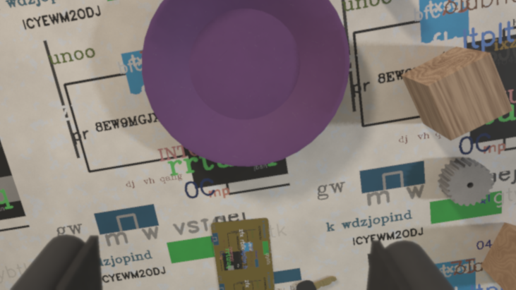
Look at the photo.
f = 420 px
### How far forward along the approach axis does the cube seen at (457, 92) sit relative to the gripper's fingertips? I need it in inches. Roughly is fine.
8 in or so.

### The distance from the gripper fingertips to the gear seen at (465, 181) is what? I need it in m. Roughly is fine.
My estimate: 0.33 m.

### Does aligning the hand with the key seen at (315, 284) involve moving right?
Yep.

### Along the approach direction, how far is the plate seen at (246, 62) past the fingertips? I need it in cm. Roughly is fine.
Looks like 26 cm.

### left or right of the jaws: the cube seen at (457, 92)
Right!

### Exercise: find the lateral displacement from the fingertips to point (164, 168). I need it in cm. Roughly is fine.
Best guess: 6 cm to the left.

